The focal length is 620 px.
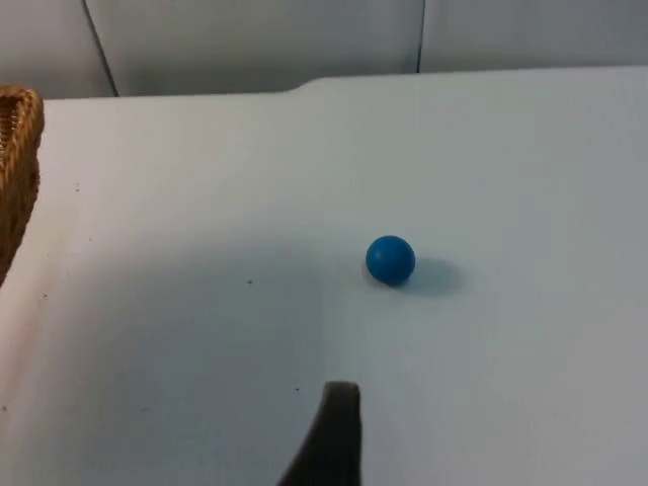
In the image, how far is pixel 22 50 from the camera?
0.80 m

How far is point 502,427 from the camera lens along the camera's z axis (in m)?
0.47

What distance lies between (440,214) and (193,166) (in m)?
0.28

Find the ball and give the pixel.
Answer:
(391, 259)

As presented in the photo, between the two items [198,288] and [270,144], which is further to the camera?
[270,144]

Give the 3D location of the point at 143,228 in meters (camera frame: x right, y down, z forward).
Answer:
(-0.182, -0.033, 0.627)

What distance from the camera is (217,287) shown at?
57.1 cm

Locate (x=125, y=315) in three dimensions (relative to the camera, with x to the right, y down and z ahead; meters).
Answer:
(-0.177, 0.049, 0.555)

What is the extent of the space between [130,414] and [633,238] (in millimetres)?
473

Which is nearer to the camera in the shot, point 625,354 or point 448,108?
point 625,354

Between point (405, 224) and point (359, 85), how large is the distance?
25.0 cm

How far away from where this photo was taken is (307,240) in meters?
0.60

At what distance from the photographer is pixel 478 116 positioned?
2.359 feet

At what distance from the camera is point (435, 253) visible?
584mm

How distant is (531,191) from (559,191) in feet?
0.09

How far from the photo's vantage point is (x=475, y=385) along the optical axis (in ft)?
1.61

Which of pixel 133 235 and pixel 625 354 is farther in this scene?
pixel 133 235

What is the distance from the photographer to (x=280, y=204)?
25.20 inches
